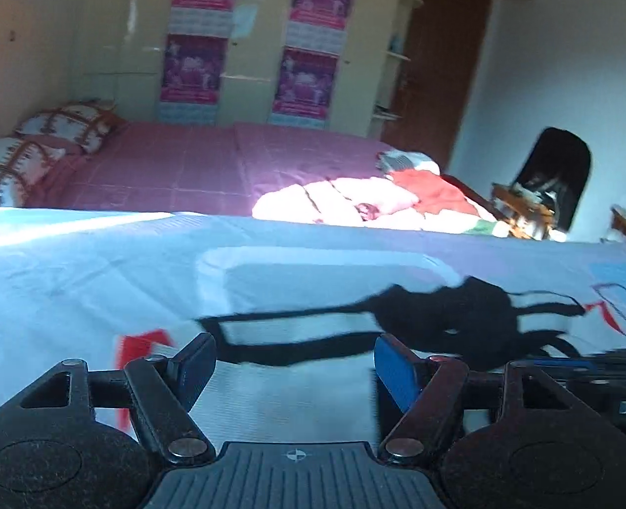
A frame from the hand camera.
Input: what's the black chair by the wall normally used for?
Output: sitting on
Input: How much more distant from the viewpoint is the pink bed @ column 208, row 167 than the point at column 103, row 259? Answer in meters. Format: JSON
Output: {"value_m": 1.03}
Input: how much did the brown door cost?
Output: i can't tell the door's price from a photo.
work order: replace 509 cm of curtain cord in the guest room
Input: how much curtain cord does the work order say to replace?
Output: 509 cm
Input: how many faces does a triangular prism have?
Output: five faces
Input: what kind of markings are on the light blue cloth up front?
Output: it has a big black printed figure with some red bits on it.
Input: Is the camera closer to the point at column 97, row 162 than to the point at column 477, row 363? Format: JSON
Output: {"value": false}
